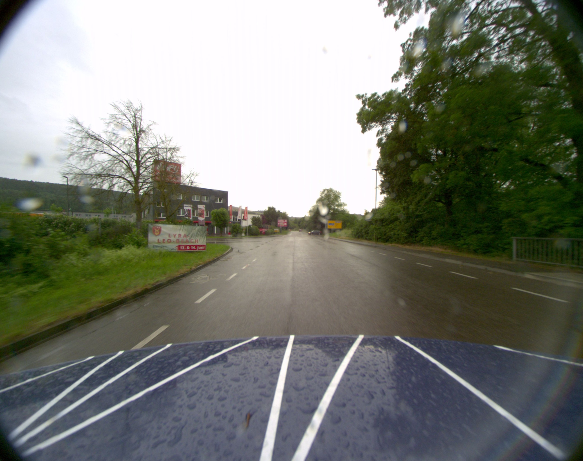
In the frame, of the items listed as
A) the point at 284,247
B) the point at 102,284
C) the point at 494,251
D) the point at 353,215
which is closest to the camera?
the point at 102,284

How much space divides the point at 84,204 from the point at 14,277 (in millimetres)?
8075

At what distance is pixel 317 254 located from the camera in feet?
44.4

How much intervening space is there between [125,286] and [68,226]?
85.0 ft

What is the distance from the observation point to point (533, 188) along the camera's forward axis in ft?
28.3

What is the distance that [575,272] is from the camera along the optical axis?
6.32m

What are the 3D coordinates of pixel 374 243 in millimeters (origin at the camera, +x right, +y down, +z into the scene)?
(8560, 1141, 21481)

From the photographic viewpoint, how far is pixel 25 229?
6.50m

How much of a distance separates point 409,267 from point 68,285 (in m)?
11.8

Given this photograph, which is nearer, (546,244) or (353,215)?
(546,244)

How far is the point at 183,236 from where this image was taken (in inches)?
535

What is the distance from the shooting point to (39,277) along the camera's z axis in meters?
5.60

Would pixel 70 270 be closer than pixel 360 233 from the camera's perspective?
Yes

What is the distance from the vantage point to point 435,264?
9164 millimetres

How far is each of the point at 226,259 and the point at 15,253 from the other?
7.64 metres

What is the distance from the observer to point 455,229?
13764mm

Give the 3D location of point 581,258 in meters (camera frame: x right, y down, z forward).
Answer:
(9.26, 0.80, 6.55)

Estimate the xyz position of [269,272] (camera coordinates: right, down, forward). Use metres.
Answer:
(-0.91, 1.59, 8.12)

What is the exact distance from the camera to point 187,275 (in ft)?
24.6

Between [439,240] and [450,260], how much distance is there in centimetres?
617

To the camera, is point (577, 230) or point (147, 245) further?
point (147, 245)

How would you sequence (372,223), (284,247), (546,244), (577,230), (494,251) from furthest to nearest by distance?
1. (372,223)
2. (284,247)
3. (494,251)
4. (546,244)
5. (577,230)

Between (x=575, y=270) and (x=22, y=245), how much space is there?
17.0m
